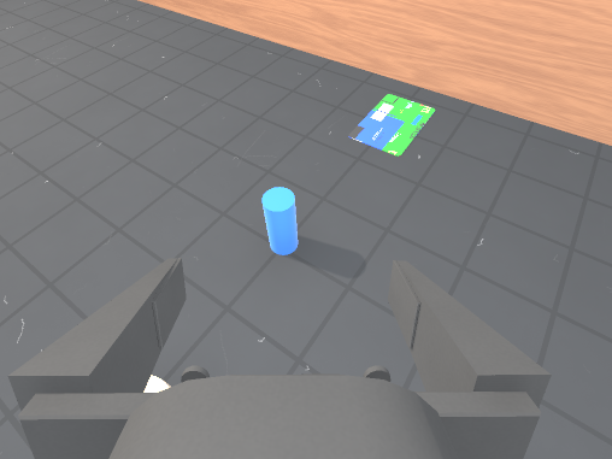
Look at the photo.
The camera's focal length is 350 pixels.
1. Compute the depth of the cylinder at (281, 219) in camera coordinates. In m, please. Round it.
0.22 meters
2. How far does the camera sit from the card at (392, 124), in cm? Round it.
34 centimeters
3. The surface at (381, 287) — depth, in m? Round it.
0.24 meters
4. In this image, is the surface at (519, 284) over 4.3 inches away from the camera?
Yes
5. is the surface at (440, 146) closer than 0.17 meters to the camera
No
